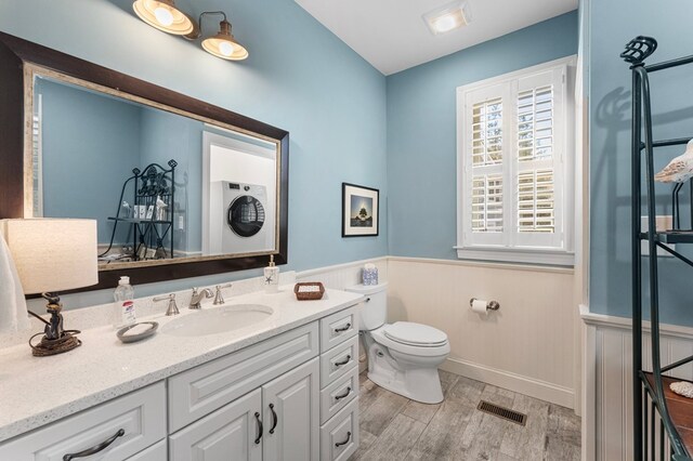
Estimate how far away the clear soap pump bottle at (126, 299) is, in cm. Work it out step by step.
Opposite edges: (123, 275), (125, 326)
Real size ≈ 19.8 cm
Size in pixels = √((125 - 123)² + (326 - 275)²) = 51 px
Focal length ≈ 290 px
Distance from the camera = focal length · real size / size in pixels = 290 · 19.8 / 51 = 112.6 cm
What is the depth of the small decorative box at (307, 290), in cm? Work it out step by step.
Opposite edges: (293, 291), (325, 290)
Real size ≈ 17.0 cm
Size in pixels = √((325 - 293)² + (291 - 290)²) = 32 px
Distance from the camera = focal length · real size / size in pixels = 290 · 17.0 / 32 = 154.1 cm
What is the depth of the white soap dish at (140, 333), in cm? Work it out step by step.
Opposite edges: (117, 338), (159, 324)
Real size ≈ 15.2 cm
Size in pixels = √((159 - 117)² + (338 - 324)²) = 44 px
Distance from the camera = focal length · real size / size in pixels = 290 · 15.2 / 44 = 100.2 cm
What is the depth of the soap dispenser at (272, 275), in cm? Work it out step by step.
Opposite edges: (271, 253), (271, 292)
Real size ≈ 22.6 cm
Size in pixels = 292 - 253 = 39 px
Distance from the camera = focal length · real size / size in pixels = 290 · 22.6 / 39 = 168.1 cm
